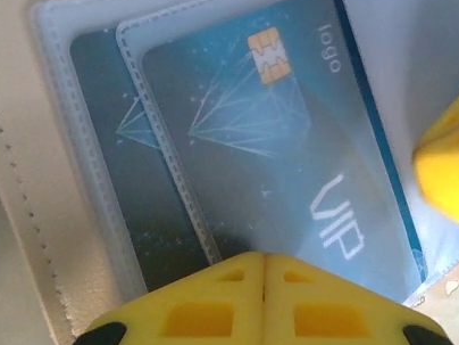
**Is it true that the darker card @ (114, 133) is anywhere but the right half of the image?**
Yes.

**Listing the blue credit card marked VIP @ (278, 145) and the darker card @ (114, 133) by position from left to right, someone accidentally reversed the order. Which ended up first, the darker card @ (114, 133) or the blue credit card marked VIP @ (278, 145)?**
The blue credit card marked VIP.

